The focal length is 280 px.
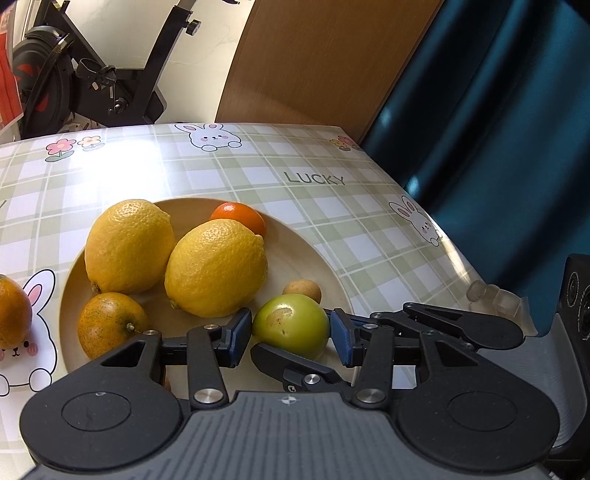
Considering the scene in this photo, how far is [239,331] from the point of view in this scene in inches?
4.66

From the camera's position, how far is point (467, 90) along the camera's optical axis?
358mm

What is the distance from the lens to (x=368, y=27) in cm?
36.4

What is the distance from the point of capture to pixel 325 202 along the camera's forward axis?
0.313m

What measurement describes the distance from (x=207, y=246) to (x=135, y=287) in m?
0.050

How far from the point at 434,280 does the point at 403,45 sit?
437 mm

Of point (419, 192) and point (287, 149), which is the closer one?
point (287, 149)

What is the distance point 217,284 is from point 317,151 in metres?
0.318

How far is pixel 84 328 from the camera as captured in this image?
0.349 ft

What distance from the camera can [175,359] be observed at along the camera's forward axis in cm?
9.1

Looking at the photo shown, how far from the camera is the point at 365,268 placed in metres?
0.264

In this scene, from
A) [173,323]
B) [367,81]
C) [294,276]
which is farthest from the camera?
[367,81]

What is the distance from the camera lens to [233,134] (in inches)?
13.78

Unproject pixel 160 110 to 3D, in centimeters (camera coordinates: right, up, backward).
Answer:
(-44.8, 48.2, -79.6)

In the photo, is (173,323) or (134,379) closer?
(134,379)

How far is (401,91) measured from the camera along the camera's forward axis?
0.448 m

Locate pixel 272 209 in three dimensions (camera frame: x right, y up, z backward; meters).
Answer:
(-0.017, 0.040, -0.273)

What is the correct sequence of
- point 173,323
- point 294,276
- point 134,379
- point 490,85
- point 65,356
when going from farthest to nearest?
point 490,85
point 294,276
point 173,323
point 65,356
point 134,379

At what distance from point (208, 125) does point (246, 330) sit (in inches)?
12.54

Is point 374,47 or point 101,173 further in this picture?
point 374,47

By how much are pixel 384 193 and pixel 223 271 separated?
0.314m

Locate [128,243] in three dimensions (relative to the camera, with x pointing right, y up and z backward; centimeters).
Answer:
(-8.7, 0.3, -13.2)

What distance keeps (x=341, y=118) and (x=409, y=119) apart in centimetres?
14.2
